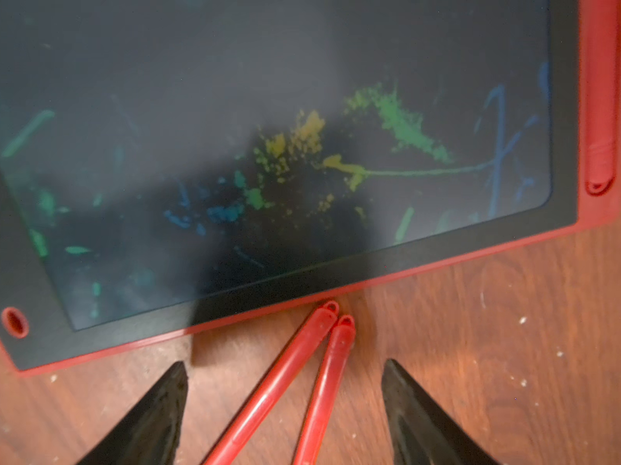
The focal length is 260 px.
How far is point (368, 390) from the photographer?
0.351 feet

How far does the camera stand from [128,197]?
78 millimetres

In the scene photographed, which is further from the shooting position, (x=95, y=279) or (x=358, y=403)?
(x=358, y=403)

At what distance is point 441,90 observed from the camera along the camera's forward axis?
0.084m

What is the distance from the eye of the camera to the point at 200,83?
0.242ft

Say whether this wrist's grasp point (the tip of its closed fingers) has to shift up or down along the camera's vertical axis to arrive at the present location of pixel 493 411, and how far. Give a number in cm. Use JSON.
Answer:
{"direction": "down", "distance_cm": 2.0}

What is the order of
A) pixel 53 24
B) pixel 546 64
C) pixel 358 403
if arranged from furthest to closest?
pixel 358 403 > pixel 546 64 > pixel 53 24

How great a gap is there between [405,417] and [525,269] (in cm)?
6.7

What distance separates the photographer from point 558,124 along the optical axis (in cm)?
9.3

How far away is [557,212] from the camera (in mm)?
100

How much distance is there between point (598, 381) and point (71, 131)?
215 millimetres

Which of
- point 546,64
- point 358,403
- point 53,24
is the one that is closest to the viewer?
point 53,24

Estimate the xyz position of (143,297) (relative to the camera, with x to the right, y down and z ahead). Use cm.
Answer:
(-5.8, 2.1, 8.6)

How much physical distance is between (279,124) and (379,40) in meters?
0.037

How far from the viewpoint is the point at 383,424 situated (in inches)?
4.40

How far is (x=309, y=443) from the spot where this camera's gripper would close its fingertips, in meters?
0.032

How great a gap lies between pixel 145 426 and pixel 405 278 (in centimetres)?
8.8

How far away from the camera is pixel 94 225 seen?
78mm

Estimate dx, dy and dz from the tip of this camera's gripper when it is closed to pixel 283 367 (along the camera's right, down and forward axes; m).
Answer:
(-0.003, -0.003, 0.001)

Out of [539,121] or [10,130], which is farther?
[539,121]

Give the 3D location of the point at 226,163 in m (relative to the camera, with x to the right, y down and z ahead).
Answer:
(-0.027, -0.020, 0.080)

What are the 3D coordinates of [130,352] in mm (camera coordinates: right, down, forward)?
(-66, 41, 90)

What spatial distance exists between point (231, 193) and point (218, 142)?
0.049ft

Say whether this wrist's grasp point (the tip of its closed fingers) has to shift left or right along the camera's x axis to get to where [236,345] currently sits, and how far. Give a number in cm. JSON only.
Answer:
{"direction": "left", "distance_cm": 2.0}

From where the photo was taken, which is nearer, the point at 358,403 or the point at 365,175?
the point at 365,175

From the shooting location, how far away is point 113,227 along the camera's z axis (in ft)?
0.258

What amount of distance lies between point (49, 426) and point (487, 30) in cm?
19.9
